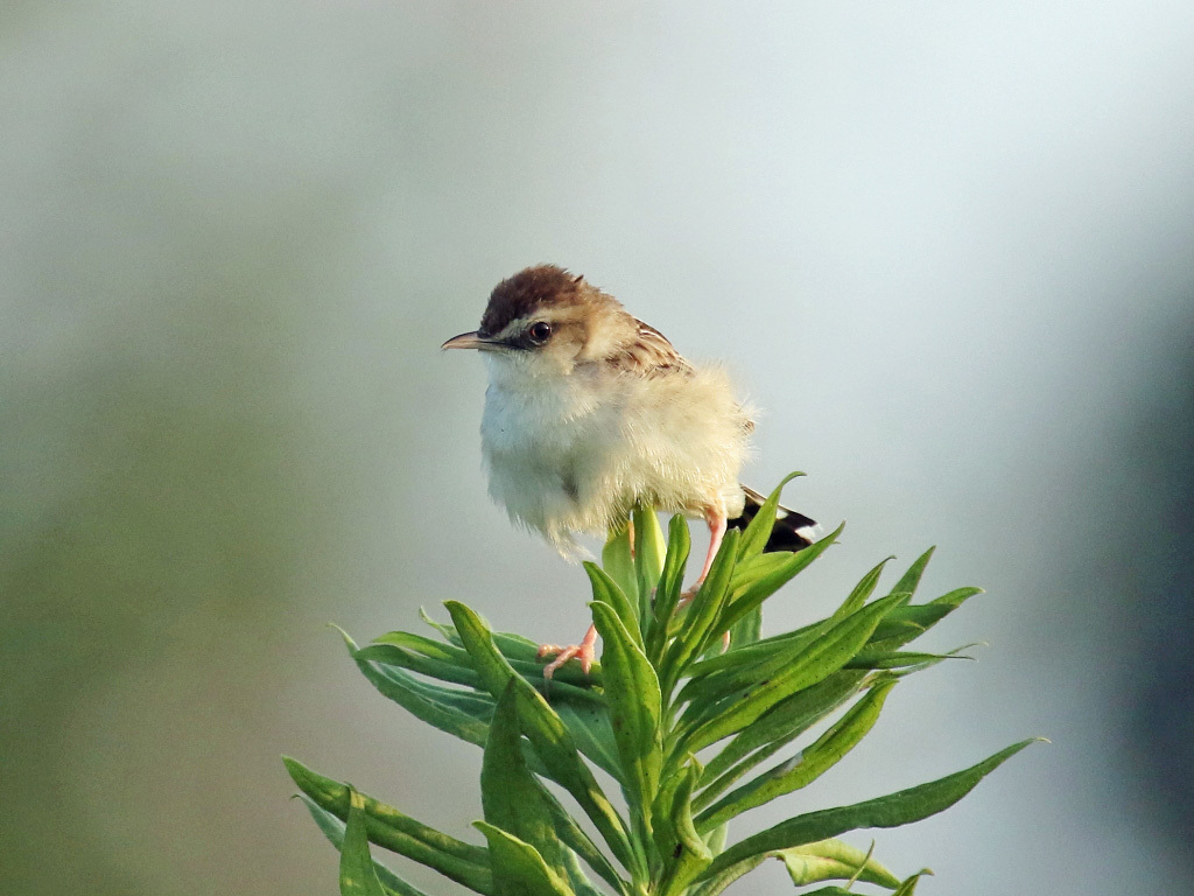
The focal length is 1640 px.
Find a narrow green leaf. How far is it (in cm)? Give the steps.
Pixel: (865, 812)
Endpoints: (706, 873), (1033, 739)
Span in the image = sqrt((1033 - 706)^2 + (873 - 739)^2) = 353 px
Physical span ≈ 5.6 cm
Depth = focal length * physical span / span in the image = 1640 * 5.6 / 353 = 26.0 cm
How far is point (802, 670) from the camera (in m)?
0.264
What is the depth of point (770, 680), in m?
0.267
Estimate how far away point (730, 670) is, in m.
0.274
